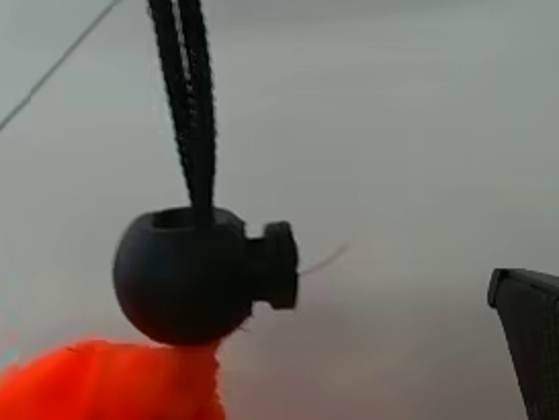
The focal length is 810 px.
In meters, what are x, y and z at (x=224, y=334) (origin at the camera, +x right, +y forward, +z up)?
(-0.007, 0.094, -0.015)

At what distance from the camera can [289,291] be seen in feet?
0.312

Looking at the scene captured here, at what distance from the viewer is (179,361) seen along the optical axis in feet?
0.350

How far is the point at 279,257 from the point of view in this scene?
3.72 inches

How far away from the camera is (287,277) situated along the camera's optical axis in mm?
95

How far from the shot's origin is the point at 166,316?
0.294 ft

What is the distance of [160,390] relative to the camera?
10.5cm

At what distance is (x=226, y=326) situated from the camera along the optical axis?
0.308 feet

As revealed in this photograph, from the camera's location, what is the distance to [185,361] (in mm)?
107

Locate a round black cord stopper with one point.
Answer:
(191, 273)

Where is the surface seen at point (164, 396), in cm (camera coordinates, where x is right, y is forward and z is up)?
(-1.5, 10.5, -2.5)
